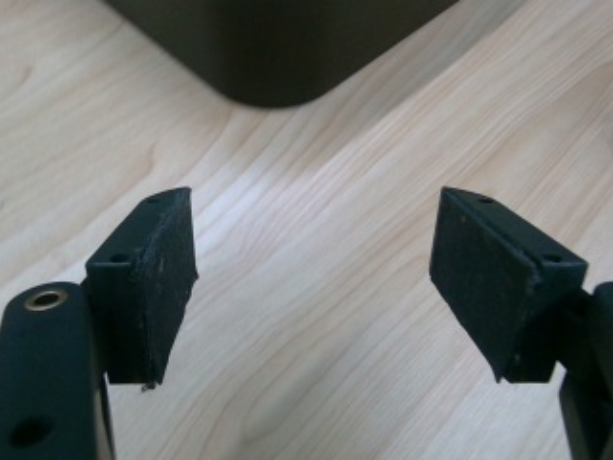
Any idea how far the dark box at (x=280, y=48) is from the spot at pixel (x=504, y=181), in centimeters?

12.5 cm.

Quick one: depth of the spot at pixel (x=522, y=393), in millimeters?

159 mm.

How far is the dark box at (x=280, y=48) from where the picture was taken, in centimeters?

18.9 cm.

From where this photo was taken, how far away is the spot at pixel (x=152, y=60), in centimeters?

23.3 cm.

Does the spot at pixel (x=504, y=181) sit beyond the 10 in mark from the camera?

No.

